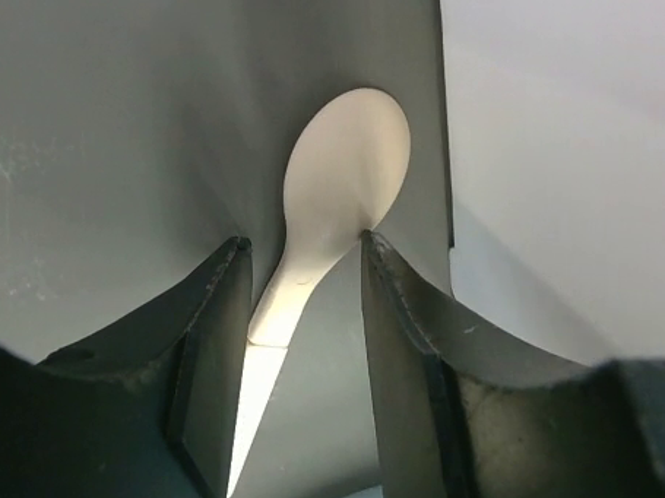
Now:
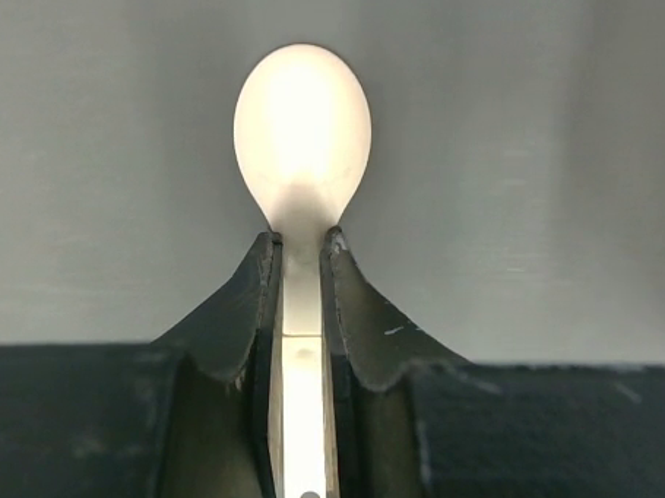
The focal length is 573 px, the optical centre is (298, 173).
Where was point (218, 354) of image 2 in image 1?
on the gripper
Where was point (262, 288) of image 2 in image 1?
on the gripper
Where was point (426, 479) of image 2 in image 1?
on the gripper
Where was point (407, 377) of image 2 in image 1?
on the gripper
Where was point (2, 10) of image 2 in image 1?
out of view
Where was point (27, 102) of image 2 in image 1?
out of view
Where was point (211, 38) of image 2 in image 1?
out of view
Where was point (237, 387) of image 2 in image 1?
on the gripper
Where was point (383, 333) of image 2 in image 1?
on the gripper
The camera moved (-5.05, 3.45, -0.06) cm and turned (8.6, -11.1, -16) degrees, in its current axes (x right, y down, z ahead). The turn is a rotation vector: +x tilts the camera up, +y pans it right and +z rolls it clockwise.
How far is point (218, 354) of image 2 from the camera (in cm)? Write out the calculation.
Match in image 1: it moves with the camera, so can't triangulate
Estimated depth ≈ 7.3 cm
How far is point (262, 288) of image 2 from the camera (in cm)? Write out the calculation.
Match in image 1: it moves with the camera, so can't triangulate
Estimated depth ≈ 10.4 cm
